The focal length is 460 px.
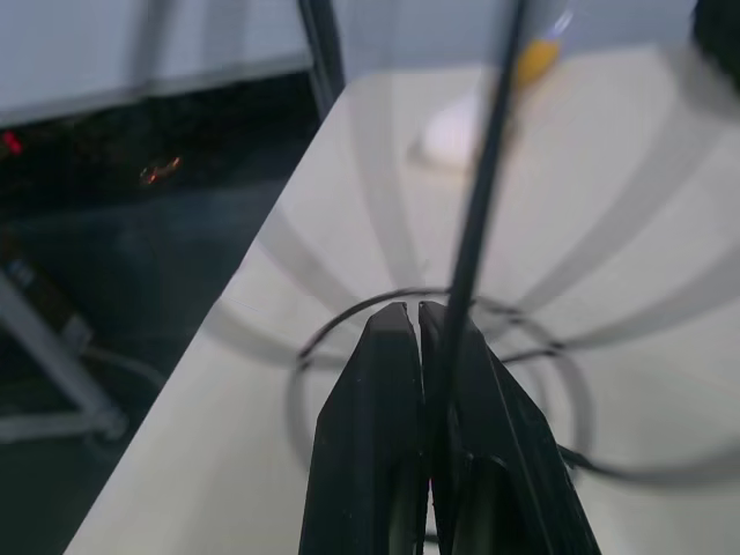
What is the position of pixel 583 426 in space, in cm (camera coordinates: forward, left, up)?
(21.0, -9.9, -6.8)

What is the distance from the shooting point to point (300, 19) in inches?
31.50

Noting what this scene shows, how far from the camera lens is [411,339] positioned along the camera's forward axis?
80mm

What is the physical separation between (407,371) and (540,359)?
0.194 metres

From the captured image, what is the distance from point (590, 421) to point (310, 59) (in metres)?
0.822

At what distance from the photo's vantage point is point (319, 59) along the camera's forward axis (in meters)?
0.848

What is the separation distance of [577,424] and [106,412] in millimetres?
1039

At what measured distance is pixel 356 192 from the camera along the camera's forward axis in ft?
1.370

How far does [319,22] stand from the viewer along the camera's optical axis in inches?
32.36

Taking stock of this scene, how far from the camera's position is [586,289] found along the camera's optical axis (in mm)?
276

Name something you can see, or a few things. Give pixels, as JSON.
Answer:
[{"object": "yellow-handled white brush", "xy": [486, 109]}]

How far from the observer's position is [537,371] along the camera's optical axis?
9.40 inches

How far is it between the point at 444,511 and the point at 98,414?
1115 mm

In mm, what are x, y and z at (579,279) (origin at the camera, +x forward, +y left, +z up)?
(283, -131, 0)

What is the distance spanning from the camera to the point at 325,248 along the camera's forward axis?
36.0 centimetres
